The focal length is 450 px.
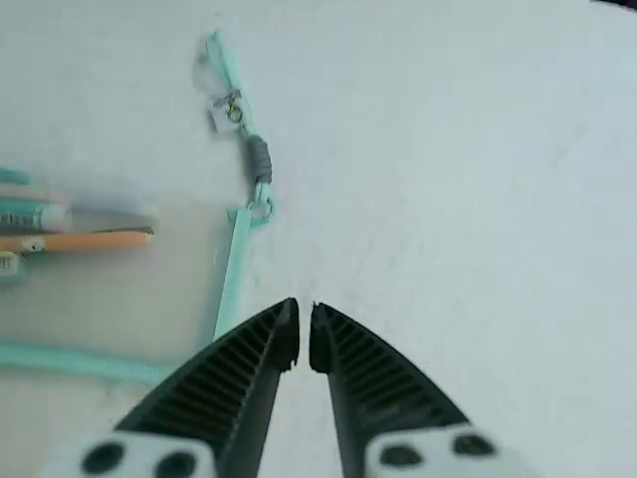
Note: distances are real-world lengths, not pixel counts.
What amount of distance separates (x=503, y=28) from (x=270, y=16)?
214mm

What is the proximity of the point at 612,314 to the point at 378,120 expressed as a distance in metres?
0.25

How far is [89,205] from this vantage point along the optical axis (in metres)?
0.33

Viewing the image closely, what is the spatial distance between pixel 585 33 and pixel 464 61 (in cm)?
13.4

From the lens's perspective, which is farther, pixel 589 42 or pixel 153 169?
pixel 589 42

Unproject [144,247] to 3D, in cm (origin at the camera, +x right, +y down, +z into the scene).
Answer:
(-13.2, 0.6, 32.3)

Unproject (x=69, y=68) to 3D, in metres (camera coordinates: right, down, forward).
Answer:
(-0.201, -0.133, 0.349)

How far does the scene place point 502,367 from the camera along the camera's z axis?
1.108 feet

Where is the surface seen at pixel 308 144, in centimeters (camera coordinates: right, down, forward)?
(-1.6, -7.6, 36.2)

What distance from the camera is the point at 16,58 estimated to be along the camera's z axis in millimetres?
344

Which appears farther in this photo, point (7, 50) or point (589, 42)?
point (589, 42)

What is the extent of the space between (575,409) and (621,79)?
307 millimetres

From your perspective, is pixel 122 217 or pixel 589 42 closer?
pixel 122 217

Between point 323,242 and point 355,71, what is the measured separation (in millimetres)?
154

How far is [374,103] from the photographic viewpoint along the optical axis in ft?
1.25

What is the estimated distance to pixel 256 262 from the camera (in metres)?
0.33

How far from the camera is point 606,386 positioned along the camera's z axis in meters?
0.35

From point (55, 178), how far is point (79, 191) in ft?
0.07

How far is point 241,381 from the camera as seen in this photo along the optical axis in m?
0.10

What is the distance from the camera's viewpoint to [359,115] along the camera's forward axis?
14.77 inches

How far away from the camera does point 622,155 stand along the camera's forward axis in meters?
0.40
